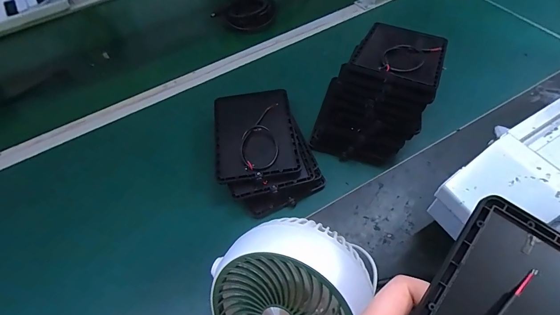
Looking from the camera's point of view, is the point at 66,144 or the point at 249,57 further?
the point at 249,57

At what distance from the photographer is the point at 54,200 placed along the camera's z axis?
24.06 inches

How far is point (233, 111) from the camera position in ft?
1.567

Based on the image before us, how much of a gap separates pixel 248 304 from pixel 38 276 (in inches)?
25.38

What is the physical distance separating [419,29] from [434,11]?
82 mm

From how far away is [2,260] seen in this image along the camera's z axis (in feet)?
2.017

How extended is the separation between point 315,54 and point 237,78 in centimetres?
19.5

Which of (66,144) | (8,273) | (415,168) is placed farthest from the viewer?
(8,273)

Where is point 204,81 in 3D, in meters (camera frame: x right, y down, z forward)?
(-0.148, -0.149, 0.612)

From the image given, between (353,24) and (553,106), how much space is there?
0.489 m

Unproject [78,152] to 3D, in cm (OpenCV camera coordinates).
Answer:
(-37.3, -0.9, 57.5)

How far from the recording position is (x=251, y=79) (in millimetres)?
672

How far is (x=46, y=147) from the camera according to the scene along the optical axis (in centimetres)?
54.9

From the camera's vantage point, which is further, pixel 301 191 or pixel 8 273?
pixel 8 273

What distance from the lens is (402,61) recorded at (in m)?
0.431

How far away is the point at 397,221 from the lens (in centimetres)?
40.4

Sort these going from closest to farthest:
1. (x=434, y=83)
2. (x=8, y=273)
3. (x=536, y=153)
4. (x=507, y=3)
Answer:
(x=536, y=153) → (x=434, y=83) → (x=8, y=273) → (x=507, y=3)

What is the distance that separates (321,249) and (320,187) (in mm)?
208

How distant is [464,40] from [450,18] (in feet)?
0.253

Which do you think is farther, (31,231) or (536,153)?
(31,231)

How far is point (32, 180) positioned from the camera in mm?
559

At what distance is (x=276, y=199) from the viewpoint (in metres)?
0.429

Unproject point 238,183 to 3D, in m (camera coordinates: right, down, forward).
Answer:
(-0.056, 0.036, 0.424)
